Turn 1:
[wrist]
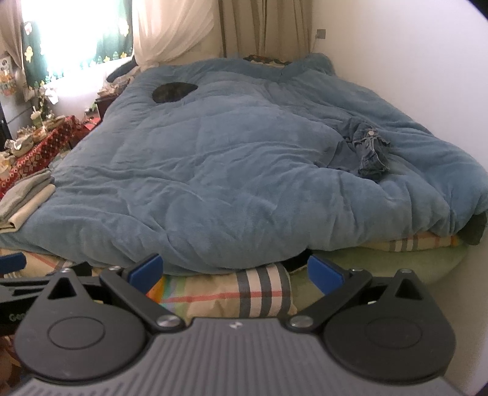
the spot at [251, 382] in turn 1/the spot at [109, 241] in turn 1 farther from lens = the spot at [109, 241] in turn 1
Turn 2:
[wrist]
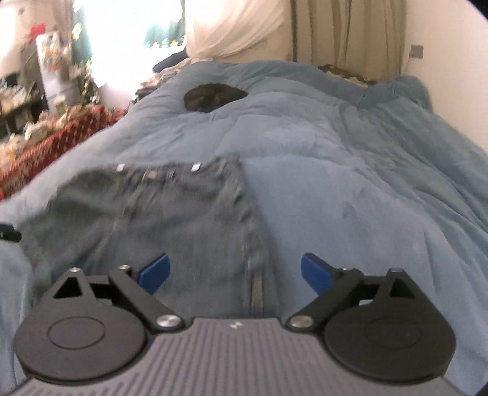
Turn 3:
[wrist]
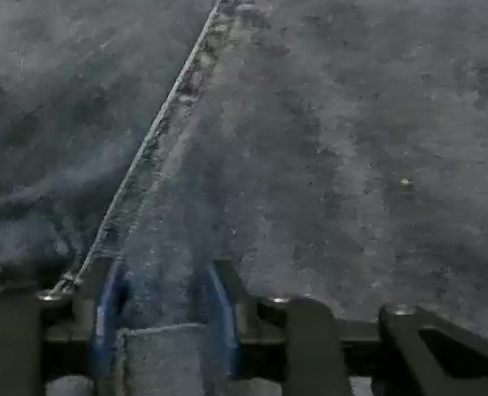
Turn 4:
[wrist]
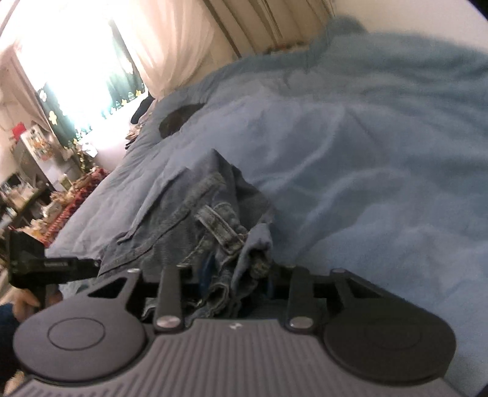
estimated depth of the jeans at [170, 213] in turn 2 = 35.7 cm
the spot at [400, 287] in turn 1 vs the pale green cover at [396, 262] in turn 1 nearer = the spot at [400, 287] in turn 1
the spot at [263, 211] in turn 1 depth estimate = 31.2 cm
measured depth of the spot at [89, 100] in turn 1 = 195.2 cm
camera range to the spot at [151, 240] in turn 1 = 30.9 cm
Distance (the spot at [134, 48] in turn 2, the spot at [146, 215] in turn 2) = 231.5 cm
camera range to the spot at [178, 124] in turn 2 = 79.3 cm
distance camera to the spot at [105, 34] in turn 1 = 154.2 cm
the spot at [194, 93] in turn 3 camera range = 19.5 cm
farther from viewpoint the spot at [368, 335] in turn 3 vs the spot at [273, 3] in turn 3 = the spot at [273, 3] in turn 3
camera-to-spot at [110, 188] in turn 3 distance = 18.7 cm
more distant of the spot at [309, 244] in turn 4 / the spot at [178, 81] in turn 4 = the spot at [178, 81] in turn 4
